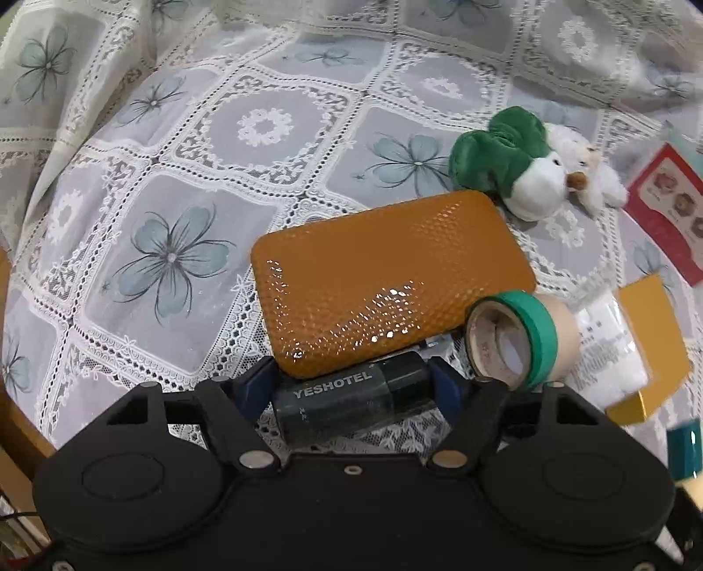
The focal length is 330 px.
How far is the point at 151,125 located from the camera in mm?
210

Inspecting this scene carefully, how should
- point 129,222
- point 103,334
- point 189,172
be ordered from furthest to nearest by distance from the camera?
point 189,172 > point 129,222 > point 103,334

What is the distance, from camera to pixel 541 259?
0.198 m

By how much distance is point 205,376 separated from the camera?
0.478 feet

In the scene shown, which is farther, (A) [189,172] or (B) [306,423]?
(A) [189,172]

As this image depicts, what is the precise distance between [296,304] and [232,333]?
38mm

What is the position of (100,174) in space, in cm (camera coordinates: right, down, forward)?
(-19.6, -8.7, 18.5)

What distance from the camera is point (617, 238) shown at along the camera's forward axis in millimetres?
218

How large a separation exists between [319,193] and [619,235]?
0.857ft

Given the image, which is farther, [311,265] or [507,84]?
[507,84]

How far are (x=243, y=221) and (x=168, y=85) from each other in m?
0.196

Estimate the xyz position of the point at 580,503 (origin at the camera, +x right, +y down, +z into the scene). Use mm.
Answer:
(41, 39, 38)

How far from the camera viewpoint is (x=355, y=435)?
0.131 metres

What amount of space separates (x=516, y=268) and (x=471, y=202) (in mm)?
49

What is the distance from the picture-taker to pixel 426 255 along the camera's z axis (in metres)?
0.168

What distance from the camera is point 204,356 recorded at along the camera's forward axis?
15.0 cm

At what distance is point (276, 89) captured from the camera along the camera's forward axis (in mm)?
244

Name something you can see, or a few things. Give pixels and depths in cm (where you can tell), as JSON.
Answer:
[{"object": "dark bottle", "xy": [347, 400], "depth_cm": 12.5}, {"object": "green-and-white plush bird", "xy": [519, 176], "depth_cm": 17.5}, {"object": "white plush lamb", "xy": [589, 176]}, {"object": "flowered lace cloth", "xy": [176, 176]}, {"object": "orange textured case", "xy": [387, 286], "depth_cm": 15.9}]
